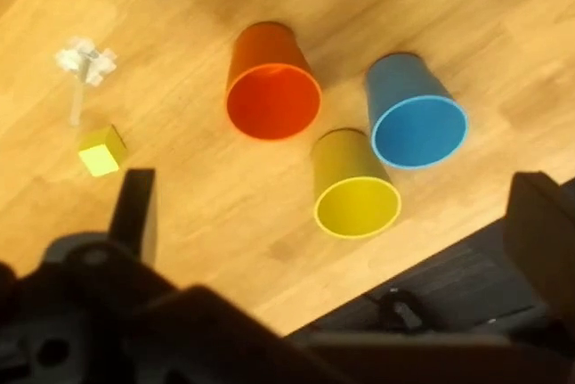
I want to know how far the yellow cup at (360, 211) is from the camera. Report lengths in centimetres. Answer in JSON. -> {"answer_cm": 62.0}
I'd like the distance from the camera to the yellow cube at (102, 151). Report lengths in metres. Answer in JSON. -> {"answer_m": 0.614}
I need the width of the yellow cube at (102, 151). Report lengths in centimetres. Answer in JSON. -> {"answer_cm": 4.2}
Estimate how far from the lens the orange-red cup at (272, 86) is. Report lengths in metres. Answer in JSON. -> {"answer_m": 0.567}
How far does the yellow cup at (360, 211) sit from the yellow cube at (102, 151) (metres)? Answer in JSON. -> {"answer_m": 0.250}
